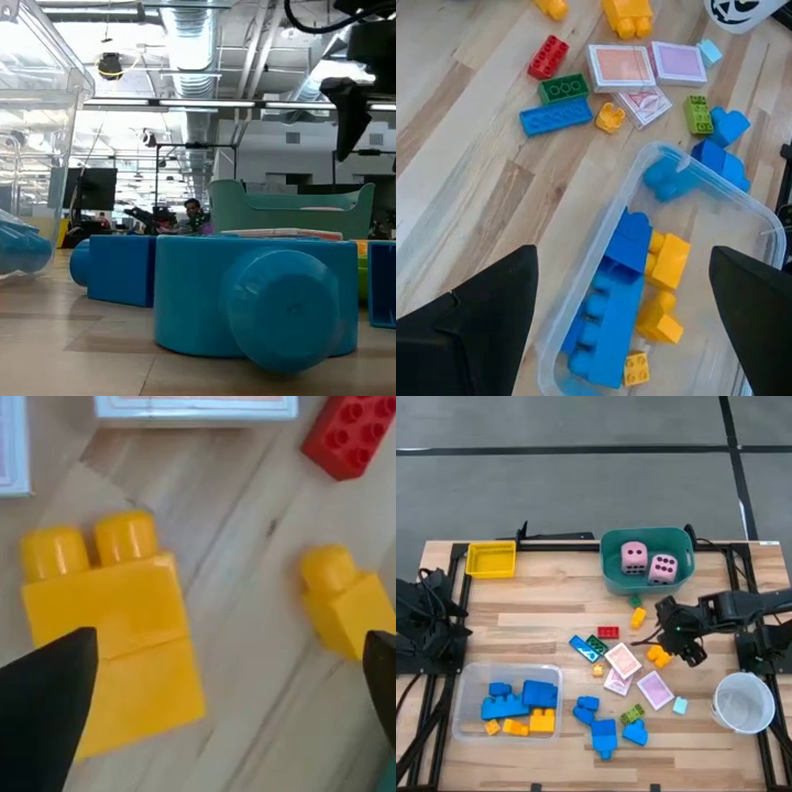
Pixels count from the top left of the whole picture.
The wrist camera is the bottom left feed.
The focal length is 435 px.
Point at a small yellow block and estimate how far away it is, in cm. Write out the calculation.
Position in the image: (350, 603)
Opposite edges: (308, 617), (382, 582)
Span in the image = sqrt((382 - 308)^2 + (617 - 582)^2) = 82 px
Real span: about 4.2 cm
Distance = focal length * real span / span in the image = 435 * 4.2 / 82 = 22.3 cm
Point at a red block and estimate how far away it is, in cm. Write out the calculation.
Position in the image: (360, 411)
Opposite edges: (329, 396), (387, 429)
Span in the image = sqrt((387 - 329)^2 + (429 - 396)^2) = 67 px
Real span: about 3.5 cm
Distance = focal length * real span / span in the image = 435 * 3.5 / 67 = 22.7 cm
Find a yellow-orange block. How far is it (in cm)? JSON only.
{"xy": [115, 631], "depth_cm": 17.8}
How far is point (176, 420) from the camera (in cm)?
17.9
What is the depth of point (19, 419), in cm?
17.3
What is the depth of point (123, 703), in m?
0.182
